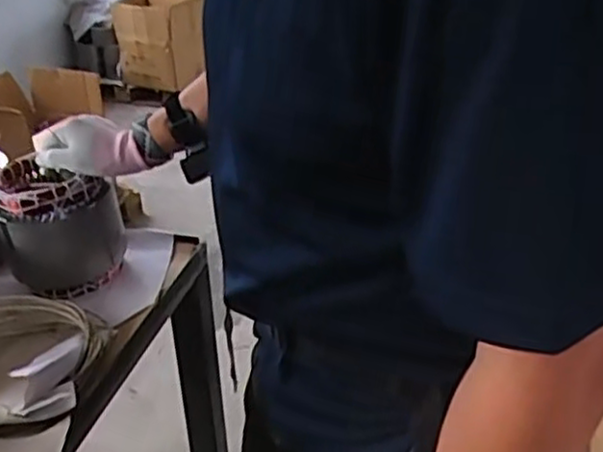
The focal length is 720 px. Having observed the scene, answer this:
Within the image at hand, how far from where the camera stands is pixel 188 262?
1.014 metres

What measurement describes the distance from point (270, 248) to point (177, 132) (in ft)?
1.387

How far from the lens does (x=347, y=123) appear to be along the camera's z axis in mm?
427

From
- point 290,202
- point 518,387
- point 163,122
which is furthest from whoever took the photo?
point 163,122

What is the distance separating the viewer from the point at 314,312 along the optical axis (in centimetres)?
57.3

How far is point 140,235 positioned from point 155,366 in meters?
1.196

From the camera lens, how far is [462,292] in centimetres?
37.3

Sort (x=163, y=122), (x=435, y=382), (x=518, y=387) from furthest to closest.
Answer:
1. (x=163, y=122)
2. (x=435, y=382)
3. (x=518, y=387)

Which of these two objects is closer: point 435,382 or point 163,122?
point 435,382

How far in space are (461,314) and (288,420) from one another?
0.353 metres

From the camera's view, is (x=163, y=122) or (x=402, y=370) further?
(x=163, y=122)

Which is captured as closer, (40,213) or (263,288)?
(263,288)

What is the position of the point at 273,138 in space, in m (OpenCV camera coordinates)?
(-0.018, -0.056, 0.463)

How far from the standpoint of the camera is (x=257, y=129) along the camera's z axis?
1.551 feet

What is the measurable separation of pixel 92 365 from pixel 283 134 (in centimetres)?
46.8

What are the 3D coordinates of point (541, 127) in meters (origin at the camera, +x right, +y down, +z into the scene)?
(0.134, -0.055, 0.410)

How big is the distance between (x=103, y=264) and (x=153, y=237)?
11.4 centimetres

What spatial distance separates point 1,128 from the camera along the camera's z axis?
8.511 ft

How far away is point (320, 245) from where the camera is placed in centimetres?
50.6

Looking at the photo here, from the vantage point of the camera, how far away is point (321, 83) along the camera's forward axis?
41.4cm

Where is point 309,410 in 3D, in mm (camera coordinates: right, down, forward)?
(7, 166, 651)

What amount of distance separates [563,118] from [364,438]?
1.123ft

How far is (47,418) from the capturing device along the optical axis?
0.724m
